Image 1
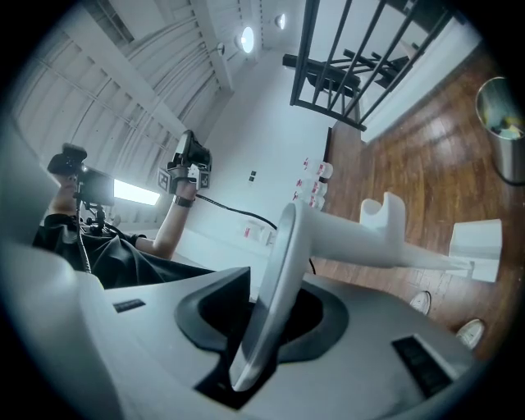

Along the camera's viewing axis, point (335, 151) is 1.95 m out.
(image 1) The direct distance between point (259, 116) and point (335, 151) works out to 1.77 m.
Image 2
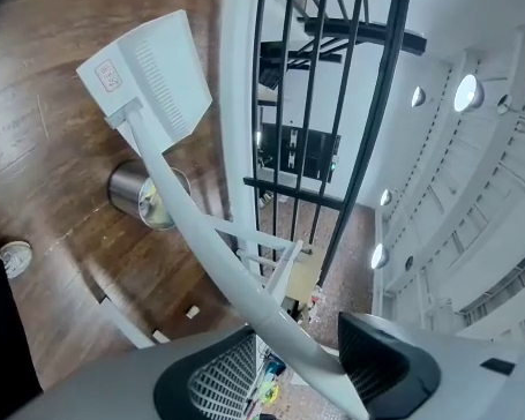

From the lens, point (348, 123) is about 4.77 m away.
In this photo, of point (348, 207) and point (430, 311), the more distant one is point (430, 311).
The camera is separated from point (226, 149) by 1.30 m.
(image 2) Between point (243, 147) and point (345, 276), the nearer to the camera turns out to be point (243, 147).
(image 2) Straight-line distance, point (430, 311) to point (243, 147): 3.30 m.
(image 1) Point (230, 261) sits 2.11 m from the camera.
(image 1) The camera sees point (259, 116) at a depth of 2.38 m.
